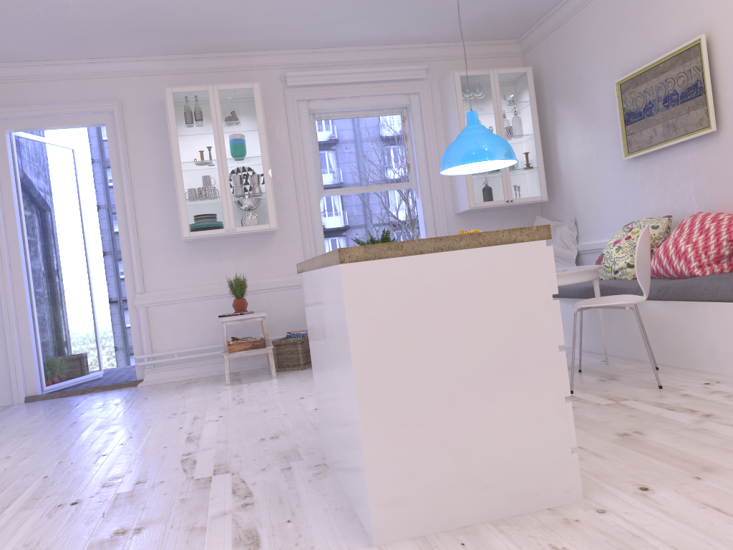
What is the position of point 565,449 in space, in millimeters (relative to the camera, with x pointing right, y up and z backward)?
(600, -525, -1910)

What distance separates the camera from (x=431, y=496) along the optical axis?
5.97 ft

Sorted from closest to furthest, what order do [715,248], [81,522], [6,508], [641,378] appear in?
[81,522] → [6,508] → [641,378] → [715,248]

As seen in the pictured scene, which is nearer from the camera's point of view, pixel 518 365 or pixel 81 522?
pixel 518 365

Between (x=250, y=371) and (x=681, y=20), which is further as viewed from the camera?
(x=250, y=371)

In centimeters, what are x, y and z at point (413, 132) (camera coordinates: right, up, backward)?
(47, 142, -633)

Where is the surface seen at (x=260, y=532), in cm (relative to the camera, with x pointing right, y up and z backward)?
(-33, -80, -198)

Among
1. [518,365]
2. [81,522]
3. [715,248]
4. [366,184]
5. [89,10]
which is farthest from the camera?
[366,184]

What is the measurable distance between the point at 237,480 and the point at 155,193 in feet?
12.6

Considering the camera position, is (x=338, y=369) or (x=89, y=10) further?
(x=89, y=10)

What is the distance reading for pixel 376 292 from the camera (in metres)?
1.80

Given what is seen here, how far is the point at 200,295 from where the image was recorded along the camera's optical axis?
19.1 feet

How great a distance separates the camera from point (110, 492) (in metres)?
2.60

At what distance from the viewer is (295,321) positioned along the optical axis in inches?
236

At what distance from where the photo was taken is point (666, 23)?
4.49 m

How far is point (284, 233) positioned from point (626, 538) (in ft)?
15.5

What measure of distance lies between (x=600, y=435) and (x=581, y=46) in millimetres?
4062

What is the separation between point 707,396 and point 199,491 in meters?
2.30

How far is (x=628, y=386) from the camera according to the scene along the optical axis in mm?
3348

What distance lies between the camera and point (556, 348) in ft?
6.27

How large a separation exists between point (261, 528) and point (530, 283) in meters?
1.14

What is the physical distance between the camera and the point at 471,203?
5.98 meters

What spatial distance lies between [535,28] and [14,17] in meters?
4.50
